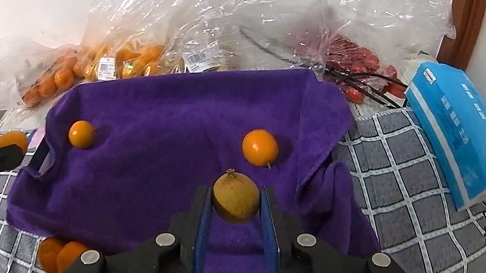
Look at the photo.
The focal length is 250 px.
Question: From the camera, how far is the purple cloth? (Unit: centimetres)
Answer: 25.4 cm.

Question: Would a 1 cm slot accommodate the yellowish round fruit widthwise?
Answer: No.

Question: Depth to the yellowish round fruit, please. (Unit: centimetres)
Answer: 11.0 cm.

